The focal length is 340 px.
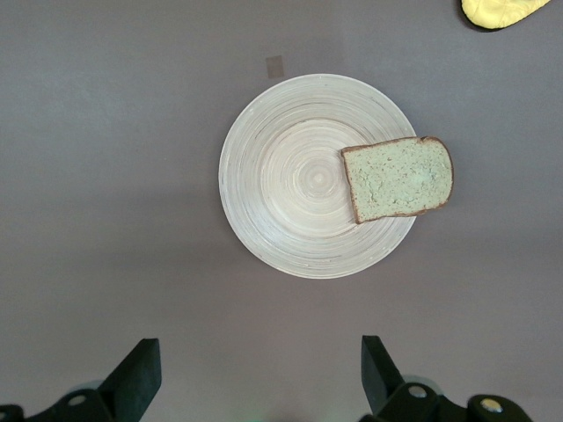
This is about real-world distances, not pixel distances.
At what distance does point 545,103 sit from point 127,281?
0.73 meters

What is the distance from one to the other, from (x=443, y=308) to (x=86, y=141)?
25.85 inches

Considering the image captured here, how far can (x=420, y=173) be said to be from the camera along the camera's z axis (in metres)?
0.47

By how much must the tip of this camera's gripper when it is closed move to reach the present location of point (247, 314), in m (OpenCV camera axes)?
(-0.055, 0.115, 0.443)

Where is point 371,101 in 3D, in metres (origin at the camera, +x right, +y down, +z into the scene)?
(0.122, -0.158, 0.474)

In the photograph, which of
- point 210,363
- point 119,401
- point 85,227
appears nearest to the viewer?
point 119,401

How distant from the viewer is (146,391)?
0.447 ft

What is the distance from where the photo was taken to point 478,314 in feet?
1.91

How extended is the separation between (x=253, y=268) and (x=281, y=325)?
118 mm

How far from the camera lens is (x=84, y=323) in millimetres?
630

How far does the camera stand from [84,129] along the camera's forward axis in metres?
0.54

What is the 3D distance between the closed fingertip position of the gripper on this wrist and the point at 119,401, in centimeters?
6.8

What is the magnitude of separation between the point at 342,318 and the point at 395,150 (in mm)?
305

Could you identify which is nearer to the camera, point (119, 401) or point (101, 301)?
point (119, 401)

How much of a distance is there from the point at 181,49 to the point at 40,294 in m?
0.50

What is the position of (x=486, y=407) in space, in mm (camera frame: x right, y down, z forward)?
(56, 54, 94)

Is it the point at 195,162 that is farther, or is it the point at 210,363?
the point at 210,363

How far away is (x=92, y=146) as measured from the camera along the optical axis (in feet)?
1.80

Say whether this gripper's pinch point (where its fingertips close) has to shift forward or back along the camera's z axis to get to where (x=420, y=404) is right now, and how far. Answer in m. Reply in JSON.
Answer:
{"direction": "back", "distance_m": 0.067}

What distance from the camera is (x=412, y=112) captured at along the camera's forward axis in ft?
1.68

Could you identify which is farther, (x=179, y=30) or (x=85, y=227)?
(x=85, y=227)

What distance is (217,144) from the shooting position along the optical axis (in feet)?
1.77

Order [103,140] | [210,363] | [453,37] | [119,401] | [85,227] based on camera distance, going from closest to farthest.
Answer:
1. [119,401]
2. [453,37]
3. [103,140]
4. [85,227]
5. [210,363]

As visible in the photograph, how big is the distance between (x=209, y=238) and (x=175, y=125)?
0.629 ft

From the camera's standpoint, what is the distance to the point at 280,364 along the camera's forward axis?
0.63 m

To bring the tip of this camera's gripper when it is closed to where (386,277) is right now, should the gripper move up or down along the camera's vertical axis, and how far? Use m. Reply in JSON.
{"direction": "down", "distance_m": 0.044}

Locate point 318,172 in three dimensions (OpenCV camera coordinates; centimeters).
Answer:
(5.4, -6.5, 53.0)
